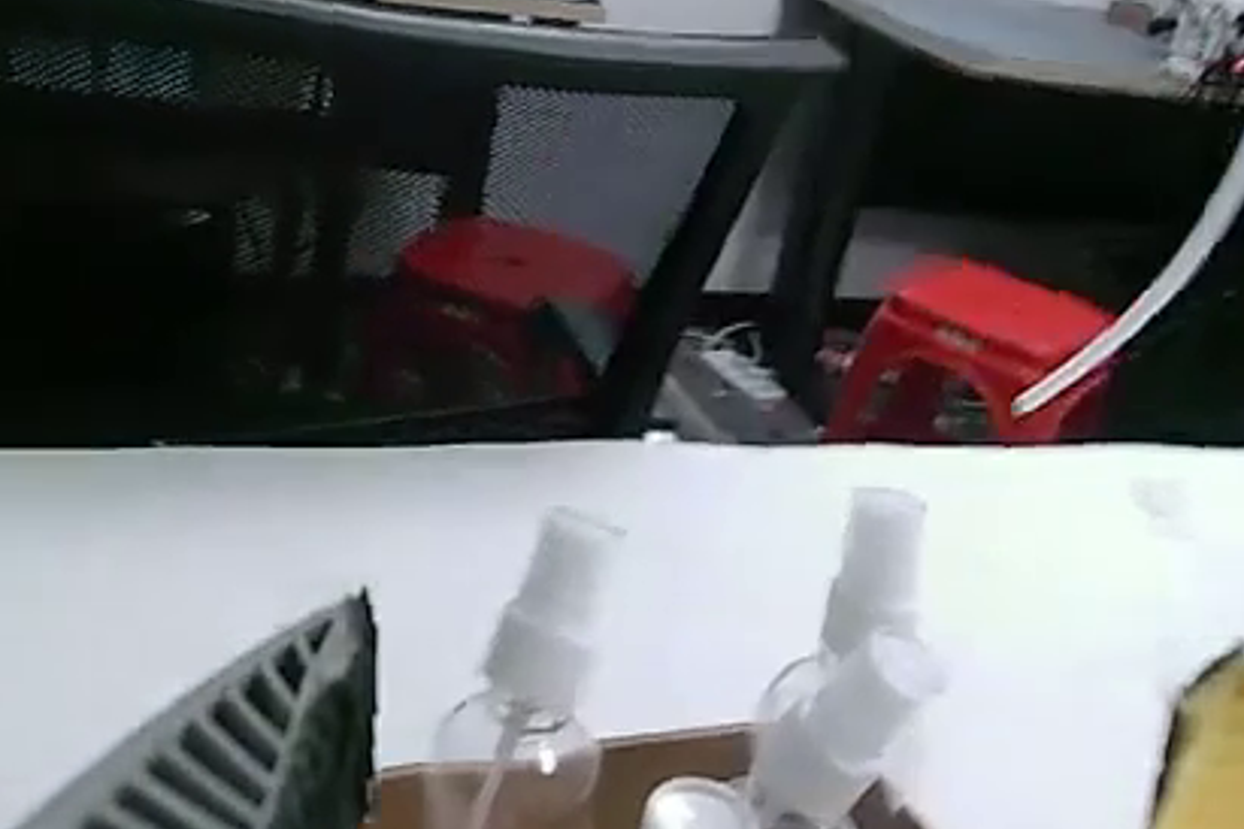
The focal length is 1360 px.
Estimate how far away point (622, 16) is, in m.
2.127
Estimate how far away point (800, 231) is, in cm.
221.2
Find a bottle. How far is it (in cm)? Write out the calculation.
Position in the image: (516, 763)
Endpoints: (427, 778), (592, 794)
Apparent span = sqrt((592 - 427)^2 + (794 - 778)^2) = 166 px
Real span ≈ 3.9 cm
Depth = focal length * real span / apparent span = 1360 * 3.9 / 166 = 32.0 cm
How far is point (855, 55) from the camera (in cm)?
210.6
